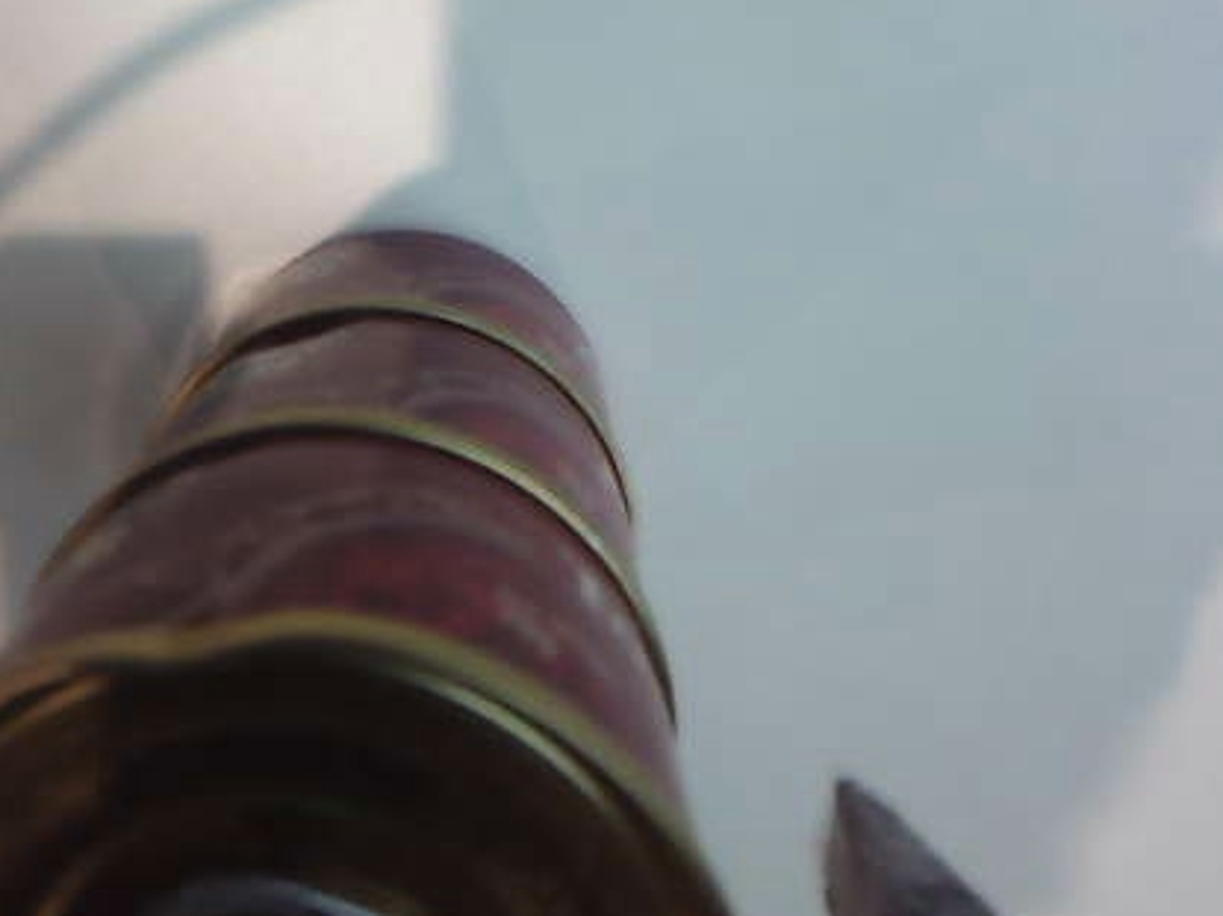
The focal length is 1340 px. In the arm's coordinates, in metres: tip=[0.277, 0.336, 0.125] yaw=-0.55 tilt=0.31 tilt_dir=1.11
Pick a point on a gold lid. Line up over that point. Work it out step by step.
Gold lid: at (266, 837)
Where the gripper would land: (396, 399)
Error right in the image ~ 0.000 m
Error up in the image ~ 0.011 m (measured in the arm's xy plane; from this camera angle, the point appears below the landing spot)
Image right, in the arm's axes = (cos(yaw), sin(yaw)) = (cos(-0.55), sin(-0.55)) = (0.853, -0.523)
Image up, in the arm's axes = (-sin(yaw), cos(yaw)) = (0.523, 0.853)
Move = error right * image right + error up * image up = 0.000 * (0.853, -0.523) + 0.011 * (0.523, 0.853) = (0.006, 0.009) m
New position = tip + move = (0.277, 0.336) + (0.006, 0.009) = (0.283, 0.345) m
Length of the move = sqrt(0.006**2 + 0.009**2) = 0.011 m
Already lined up (within 0.02 m)? 0.011 < 0.02, so yes
